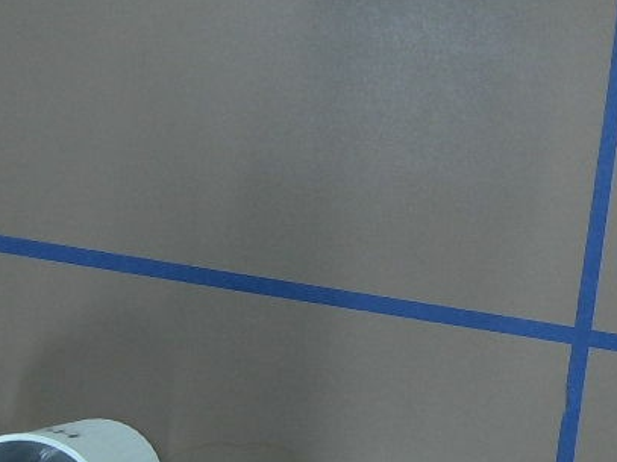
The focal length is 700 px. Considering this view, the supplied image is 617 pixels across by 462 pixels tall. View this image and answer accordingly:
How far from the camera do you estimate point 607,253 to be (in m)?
0.400

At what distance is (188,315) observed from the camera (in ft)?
1.349

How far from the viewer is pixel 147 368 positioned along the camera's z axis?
408 millimetres

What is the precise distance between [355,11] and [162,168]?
0.492ft

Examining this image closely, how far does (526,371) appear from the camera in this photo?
1.287 ft

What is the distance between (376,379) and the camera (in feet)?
1.305

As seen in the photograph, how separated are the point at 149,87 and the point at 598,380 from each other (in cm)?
31.6

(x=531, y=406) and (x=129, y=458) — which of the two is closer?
(x=129, y=458)

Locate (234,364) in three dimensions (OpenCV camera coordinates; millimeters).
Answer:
(-43, 77, 405)

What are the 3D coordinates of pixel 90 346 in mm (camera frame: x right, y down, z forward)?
(-126, 67, 412)

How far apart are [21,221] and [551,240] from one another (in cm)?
31.1

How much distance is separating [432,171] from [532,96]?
0.076 metres

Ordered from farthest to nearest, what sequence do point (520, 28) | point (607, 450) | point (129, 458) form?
point (520, 28)
point (607, 450)
point (129, 458)

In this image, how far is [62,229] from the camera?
0.424 metres

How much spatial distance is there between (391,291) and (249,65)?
6.32 inches

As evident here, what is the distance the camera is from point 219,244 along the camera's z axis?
417 millimetres

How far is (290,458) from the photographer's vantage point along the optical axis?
0.394 metres

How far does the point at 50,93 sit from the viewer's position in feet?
1.439

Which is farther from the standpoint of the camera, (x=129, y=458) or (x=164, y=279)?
(x=164, y=279)

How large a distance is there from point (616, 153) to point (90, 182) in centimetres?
31.2

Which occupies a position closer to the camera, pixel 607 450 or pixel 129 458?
pixel 129 458

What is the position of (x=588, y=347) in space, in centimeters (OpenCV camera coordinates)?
(16.2, 6.7, 39.2)

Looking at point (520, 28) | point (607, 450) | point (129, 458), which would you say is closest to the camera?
point (129, 458)
